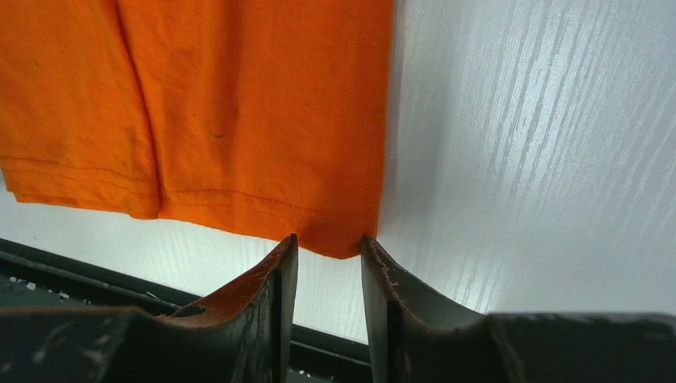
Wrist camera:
pixel (356, 282) or pixel (355, 108) farther away = Pixel (356, 282)
estimated 3D distance, pixel (356, 282) to pixel (355, 108) = 8.9 cm
pixel (497, 36) range from camera = 10.9 cm
which farther pixel (140, 67) vs pixel (640, 206) = Pixel (140, 67)
distant one of pixel (42, 275), pixel (545, 110) = Pixel (42, 275)
